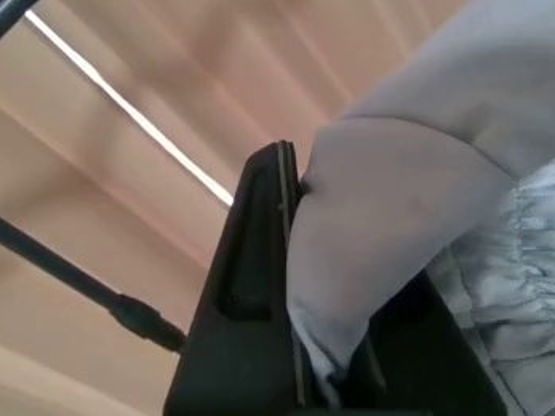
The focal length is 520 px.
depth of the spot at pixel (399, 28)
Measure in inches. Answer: Approximately 33.3 inches.
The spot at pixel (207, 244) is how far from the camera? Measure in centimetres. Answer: Around 91.4 centimetres.
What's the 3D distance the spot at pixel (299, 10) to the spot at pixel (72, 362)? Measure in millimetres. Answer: Around 726 millimetres.
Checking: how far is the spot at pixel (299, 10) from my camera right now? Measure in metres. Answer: 0.769 metres from the camera.
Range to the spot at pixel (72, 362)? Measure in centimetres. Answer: Looks like 94.2 centimetres.
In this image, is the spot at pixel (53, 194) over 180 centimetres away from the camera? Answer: No
